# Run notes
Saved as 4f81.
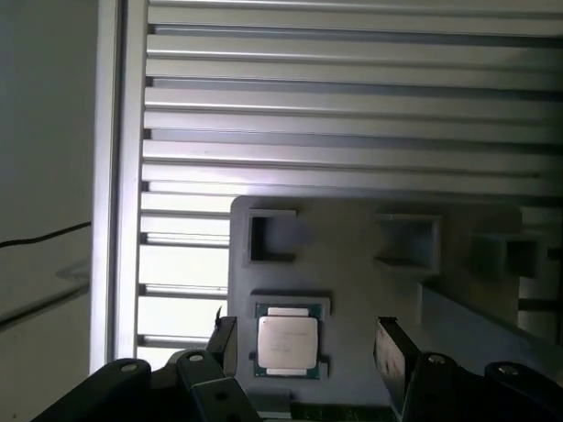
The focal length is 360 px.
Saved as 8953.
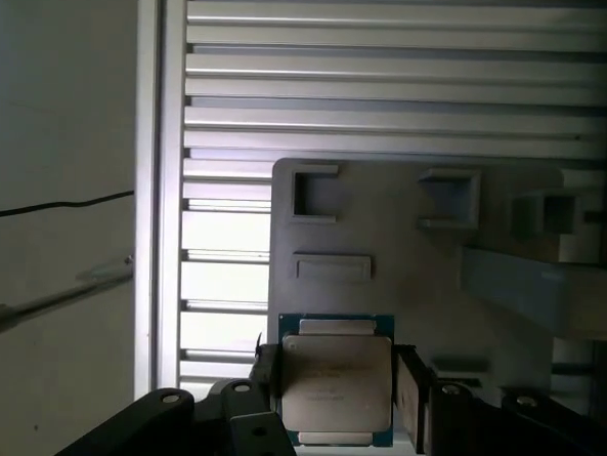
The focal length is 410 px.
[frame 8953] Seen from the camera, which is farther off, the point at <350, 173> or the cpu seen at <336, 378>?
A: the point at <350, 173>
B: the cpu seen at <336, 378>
A: the point at <350, 173>
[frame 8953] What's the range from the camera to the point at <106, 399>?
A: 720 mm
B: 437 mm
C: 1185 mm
C: 1185 mm
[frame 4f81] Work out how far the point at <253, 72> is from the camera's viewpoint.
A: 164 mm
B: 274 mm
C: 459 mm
B: 274 mm
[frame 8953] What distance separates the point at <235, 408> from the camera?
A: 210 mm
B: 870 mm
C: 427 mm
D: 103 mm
D: 103 mm
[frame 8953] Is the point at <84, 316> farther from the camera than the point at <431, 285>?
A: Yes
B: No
A: Yes
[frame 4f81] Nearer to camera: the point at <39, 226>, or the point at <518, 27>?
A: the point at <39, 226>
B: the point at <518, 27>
B: the point at <518, 27>
